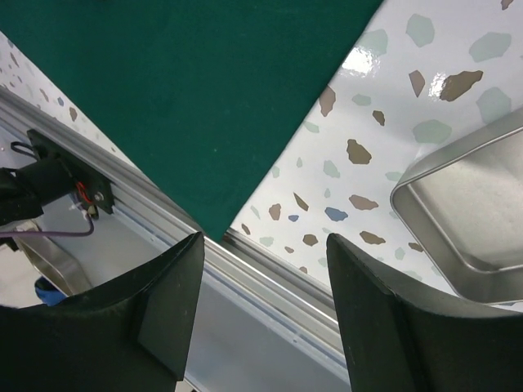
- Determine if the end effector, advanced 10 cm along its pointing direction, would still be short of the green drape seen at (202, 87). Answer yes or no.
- Yes
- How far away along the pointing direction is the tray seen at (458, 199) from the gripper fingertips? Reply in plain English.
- 4.1 cm ahead.
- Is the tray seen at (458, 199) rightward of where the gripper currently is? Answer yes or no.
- Yes
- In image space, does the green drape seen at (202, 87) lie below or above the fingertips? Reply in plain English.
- The green drape seen at (202, 87) appears above the fingertips in the photo.
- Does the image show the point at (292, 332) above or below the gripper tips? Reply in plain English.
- The point at (292, 332) appears below the gripper tips in the image.
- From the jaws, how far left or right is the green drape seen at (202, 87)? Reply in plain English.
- 5.2 cm left, roughly.
